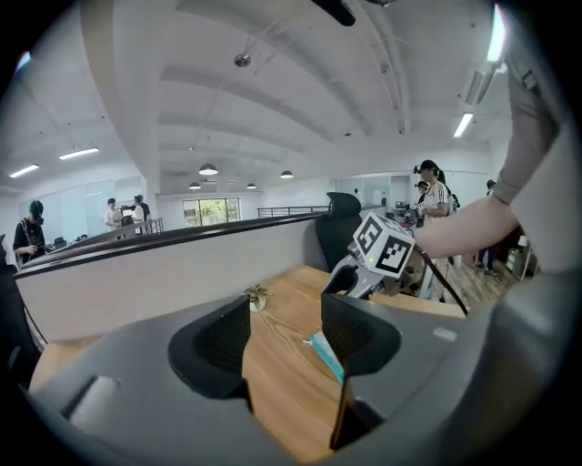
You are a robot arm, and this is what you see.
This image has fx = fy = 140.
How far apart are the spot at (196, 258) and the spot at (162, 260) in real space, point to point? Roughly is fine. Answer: 113 mm
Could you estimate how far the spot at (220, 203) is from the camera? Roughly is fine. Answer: 6002 mm
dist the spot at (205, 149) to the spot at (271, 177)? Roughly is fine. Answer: 3217 mm
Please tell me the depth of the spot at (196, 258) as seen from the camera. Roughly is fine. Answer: 411 mm
